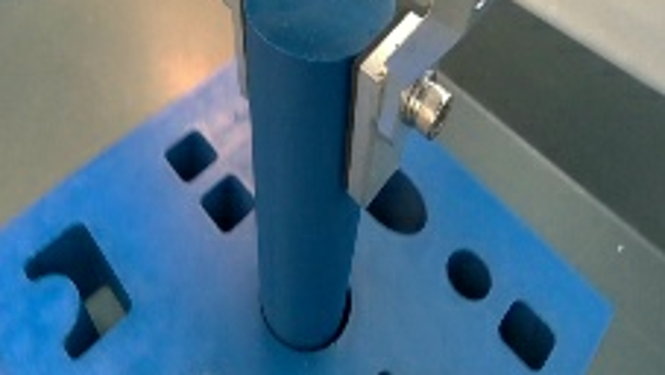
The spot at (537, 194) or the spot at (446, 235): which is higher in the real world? spot at (446, 235)
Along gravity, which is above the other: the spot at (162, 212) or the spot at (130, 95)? spot at (162, 212)
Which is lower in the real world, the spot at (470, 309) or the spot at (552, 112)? spot at (552, 112)
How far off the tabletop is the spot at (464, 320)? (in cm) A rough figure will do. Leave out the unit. 5
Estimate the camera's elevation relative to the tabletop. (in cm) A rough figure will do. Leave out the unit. 24
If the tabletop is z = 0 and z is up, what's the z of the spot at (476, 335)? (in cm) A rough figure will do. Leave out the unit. 5
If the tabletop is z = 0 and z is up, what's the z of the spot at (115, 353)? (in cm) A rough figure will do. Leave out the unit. 5
